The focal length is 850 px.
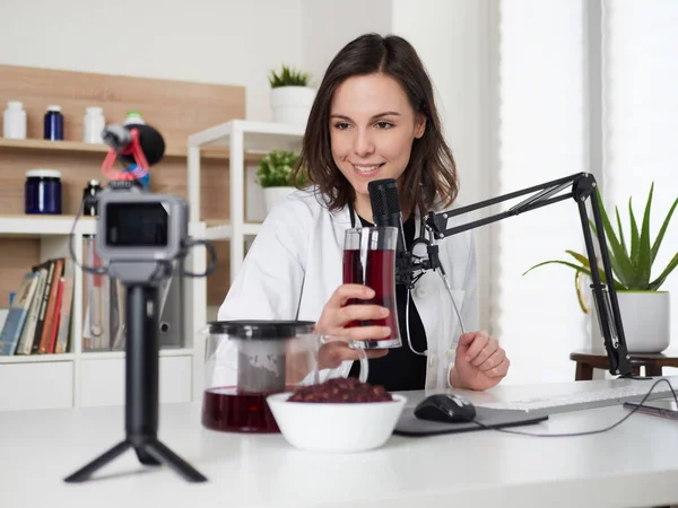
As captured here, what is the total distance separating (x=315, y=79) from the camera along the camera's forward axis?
367cm

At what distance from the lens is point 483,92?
3432 mm

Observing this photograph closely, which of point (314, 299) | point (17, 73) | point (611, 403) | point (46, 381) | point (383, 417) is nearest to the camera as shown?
point (383, 417)

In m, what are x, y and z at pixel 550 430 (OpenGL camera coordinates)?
(0.27, -0.23, -1.09)

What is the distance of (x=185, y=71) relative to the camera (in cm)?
362

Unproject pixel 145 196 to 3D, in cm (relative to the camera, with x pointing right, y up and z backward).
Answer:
(-17, 5, -76)

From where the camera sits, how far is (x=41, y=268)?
9.27ft

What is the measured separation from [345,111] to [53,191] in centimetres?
186

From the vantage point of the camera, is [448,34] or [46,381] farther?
[448,34]

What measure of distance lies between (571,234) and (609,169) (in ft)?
0.97

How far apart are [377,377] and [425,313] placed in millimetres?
170

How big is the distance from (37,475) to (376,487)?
1.08ft

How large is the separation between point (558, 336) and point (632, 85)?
94 cm

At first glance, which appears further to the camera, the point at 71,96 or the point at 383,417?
the point at 71,96

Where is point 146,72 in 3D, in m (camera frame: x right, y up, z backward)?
(-0.80, 0.75, -3.55)

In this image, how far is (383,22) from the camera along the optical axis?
321 cm

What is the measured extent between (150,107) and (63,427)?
2611 millimetres

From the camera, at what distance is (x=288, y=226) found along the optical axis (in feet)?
5.82

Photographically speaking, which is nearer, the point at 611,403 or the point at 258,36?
the point at 611,403

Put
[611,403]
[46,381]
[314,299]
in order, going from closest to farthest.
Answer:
1. [611,403]
2. [314,299]
3. [46,381]

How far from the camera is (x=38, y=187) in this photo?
320 centimetres

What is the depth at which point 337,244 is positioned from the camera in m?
1.80

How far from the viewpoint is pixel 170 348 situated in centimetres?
293
